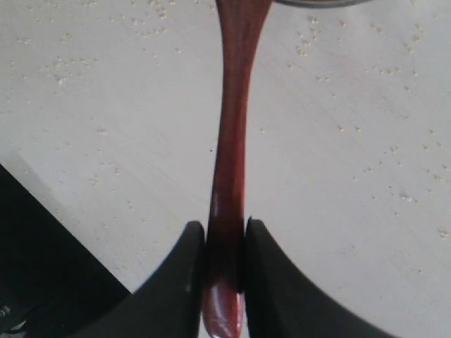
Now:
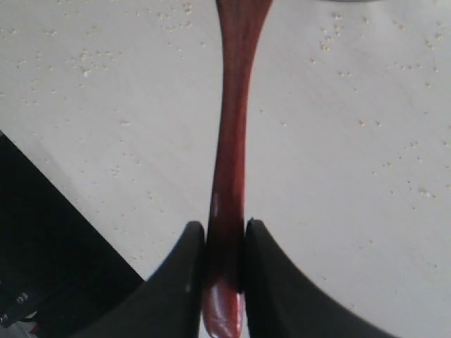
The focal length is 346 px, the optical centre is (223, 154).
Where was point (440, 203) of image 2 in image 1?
[423, 208]
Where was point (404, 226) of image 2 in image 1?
[387, 231]
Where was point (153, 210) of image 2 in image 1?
[134, 220]
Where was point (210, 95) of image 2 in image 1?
[188, 102]
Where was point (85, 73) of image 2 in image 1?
[60, 81]
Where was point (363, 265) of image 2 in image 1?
[348, 271]
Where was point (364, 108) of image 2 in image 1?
[344, 113]
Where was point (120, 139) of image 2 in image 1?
[98, 147]
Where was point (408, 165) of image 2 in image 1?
[389, 170]
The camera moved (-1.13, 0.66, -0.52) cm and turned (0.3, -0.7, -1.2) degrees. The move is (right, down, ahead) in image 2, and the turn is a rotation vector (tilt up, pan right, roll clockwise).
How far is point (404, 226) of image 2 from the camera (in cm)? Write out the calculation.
Match in image 1: (387, 231)
Lens distortion: small
Corrected for the turn = (387, 231) rotated by (-0.3, 0.7, 1.2) degrees = (391, 237)
Shift in x = 391 - 404 = -13 px
Pixels from centre = 391 - 223 = 168 px
Depth = (focal length * move right - pixels from centre * move ahead) / shift = (346 * (-1.13) - 168 * (-0.52)) / (-13) = (-390.98 - (-87.36)) / (-13) = -303.62 / (-13) = 23.4 cm
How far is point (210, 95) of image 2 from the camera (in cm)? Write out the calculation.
Match in image 1: (188, 102)
Lens distortion: small
Corrected for the turn = (188, 102) rotated by (-0.3, 0.7, 1.2) degrees = (193, 103)
Shift in x = 193 - 210 = -17 px
Pixels from centre = 193 - 223 = -30 px
Depth = (focal length * move right - pixels from centre * move ahead) / shift = (346 * (-1.13) - (-30) * (-0.52)) / (-17) = (-390.98 - 15.6) / (-17) = -406.58 / (-17) = 23.9 cm
